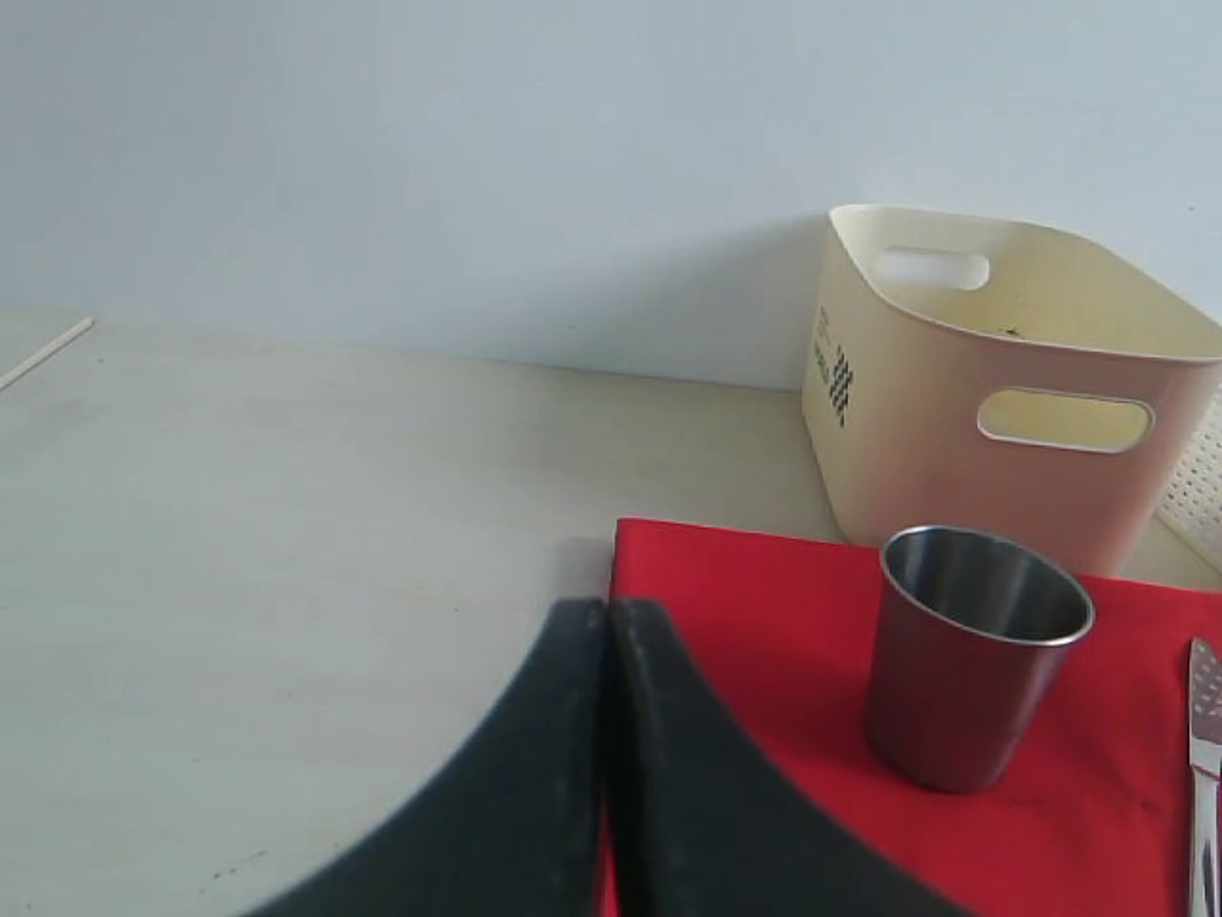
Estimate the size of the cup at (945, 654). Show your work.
Real span ≈ 9.9 cm
Edge pixels: (884, 757), (1013, 543)
Apparent span = √((1013 - 884)² + (757 - 543)²) = 250 px
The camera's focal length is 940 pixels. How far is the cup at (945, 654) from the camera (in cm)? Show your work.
Distance = focal length × real span / apparent span = 940 × 9.9 / 250 = 37.2 cm
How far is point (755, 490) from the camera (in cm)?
56.9
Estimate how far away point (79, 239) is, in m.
0.68
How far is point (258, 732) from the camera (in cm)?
37.0
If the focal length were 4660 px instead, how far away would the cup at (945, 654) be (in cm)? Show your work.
Distance = focal length × real span / apparent span = 4660 × 9.9 / 250 = 184.5 cm
